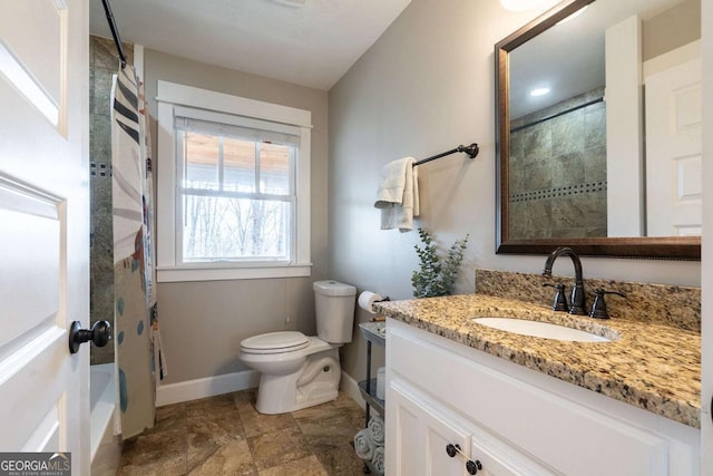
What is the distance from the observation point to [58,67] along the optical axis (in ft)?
2.12

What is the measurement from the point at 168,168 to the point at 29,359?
2005mm

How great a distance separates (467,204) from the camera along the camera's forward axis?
1396 mm

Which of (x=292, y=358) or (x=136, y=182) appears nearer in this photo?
(x=136, y=182)

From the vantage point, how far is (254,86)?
8.16 feet

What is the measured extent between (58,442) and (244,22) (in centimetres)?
213

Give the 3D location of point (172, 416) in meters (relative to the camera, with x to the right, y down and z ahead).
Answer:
(-1.18, 1.14, 2.03)

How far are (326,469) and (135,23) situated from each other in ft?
9.01

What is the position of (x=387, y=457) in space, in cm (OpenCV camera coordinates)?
(11, 76, 109)

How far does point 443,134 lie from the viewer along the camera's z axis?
153 centimetres

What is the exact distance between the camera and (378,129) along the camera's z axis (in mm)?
2055

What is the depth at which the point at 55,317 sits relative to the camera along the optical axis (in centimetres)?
63

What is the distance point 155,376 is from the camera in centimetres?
186

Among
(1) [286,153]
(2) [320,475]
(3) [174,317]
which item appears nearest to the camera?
(2) [320,475]

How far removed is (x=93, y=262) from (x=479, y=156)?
2321 mm

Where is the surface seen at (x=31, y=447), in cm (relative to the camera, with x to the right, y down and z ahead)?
(-53, 34, 51)

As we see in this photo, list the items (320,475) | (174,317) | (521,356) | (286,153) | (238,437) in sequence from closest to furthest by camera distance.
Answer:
(521,356)
(320,475)
(238,437)
(174,317)
(286,153)

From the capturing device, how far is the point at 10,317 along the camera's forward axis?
1.50 feet

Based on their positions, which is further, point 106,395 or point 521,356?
point 106,395

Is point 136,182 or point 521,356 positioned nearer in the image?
point 521,356

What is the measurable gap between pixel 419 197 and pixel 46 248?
4.71 feet

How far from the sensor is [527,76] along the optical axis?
3.88 feet

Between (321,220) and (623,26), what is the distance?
2.17 m
